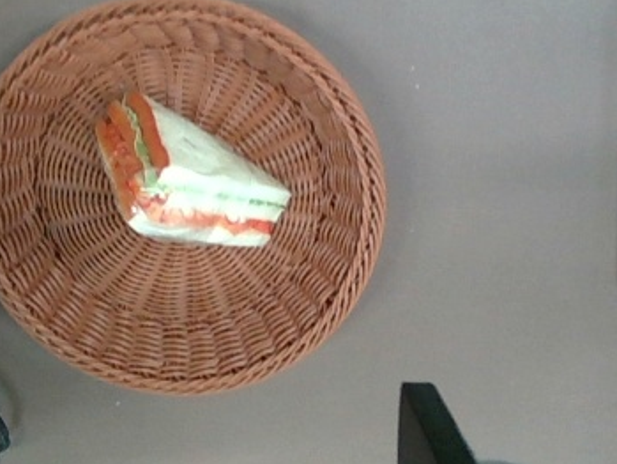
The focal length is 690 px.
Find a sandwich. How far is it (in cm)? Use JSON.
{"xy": [182, 177], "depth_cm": 39.8}
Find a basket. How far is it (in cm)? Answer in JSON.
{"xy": [38, 289], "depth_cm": 51.1}
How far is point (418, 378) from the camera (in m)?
0.577
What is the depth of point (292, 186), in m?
0.515
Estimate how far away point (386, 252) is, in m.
0.547
